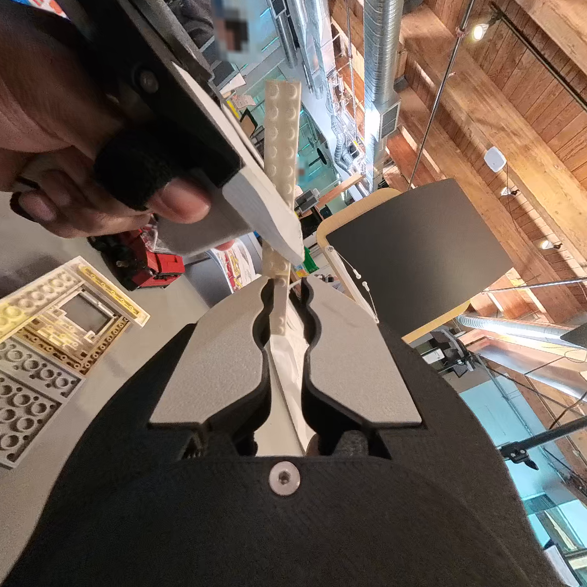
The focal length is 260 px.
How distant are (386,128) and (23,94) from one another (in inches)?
201.49

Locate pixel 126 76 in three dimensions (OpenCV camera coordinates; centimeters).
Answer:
(-5.3, -6.9, 8.3)

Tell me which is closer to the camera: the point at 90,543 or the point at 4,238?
the point at 90,543

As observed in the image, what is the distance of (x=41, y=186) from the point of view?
4.94 inches

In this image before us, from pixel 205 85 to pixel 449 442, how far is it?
0.569 feet

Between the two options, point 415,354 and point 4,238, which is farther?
point 4,238

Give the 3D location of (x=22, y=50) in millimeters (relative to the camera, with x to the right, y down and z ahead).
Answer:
(-87, -78, 84)

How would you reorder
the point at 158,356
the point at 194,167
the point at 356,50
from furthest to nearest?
the point at 356,50 → the point at 194,167 → the point at 158,356

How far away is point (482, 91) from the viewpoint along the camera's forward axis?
300.3 centimetres

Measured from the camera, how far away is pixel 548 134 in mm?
2738

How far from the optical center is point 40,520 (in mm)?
47

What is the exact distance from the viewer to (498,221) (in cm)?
392.3

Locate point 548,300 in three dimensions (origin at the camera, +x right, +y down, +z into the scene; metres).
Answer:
(3.602, 0.101, 3.779)

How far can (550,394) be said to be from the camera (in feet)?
16.572

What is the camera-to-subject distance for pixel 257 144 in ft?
14.171

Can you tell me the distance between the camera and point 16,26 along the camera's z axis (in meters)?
0.085

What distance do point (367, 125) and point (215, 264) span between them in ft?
17.093

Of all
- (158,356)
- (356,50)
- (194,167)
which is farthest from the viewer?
(356,50)

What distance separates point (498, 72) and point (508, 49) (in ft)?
0.798

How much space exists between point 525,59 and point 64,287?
13.096 ft

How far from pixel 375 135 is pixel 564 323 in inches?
156.11

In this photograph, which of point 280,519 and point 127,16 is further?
point 127,16

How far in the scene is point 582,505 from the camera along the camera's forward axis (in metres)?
4.866
